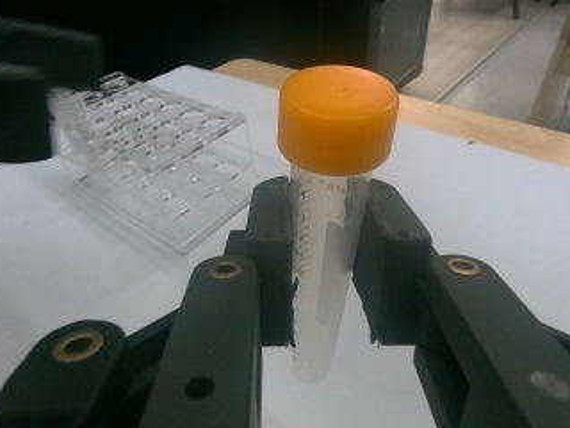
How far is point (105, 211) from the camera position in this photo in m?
0.317

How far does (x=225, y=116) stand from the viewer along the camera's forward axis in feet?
0.893

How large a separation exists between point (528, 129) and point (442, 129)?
8.7 cm

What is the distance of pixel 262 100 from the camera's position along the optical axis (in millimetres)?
449

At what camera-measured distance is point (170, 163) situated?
0.234 m

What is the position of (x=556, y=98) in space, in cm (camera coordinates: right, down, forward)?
(95.2, -40.2, 132.4)

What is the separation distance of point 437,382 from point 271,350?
15.3 cm

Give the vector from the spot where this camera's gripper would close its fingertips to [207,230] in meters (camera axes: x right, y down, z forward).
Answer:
(-0.068, 0.006, 0.175)

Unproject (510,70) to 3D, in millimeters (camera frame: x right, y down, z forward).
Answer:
(1241, -790, 2090)

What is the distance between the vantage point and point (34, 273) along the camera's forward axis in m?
0.271

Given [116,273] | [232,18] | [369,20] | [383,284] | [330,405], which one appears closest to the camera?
[383,284]

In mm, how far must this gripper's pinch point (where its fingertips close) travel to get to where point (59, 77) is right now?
136

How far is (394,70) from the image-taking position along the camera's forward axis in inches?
66.74

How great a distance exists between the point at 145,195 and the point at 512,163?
0.299 metres

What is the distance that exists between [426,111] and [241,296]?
0.434m

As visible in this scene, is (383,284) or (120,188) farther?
(120,188)

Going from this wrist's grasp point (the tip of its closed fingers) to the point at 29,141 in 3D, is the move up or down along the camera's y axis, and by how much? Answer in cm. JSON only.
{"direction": "up", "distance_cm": 2.6}

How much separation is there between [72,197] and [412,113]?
1.184ft

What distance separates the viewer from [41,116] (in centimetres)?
10.3

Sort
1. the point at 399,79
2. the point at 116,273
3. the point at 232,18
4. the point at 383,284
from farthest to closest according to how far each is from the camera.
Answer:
the point at 399,79, the point at 232,18, the point at 116,273, the point at 383,284

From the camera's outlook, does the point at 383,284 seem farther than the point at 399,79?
No

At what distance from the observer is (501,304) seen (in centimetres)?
6.3

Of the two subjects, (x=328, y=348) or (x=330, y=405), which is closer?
(x=328, y=348)

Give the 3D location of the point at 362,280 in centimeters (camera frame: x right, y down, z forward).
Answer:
(1.8, 1.5, 8.9)

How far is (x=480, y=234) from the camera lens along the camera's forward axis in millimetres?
266

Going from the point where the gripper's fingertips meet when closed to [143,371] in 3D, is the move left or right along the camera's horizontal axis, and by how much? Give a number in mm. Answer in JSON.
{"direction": "left", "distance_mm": 35}

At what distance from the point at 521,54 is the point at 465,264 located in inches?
107.84
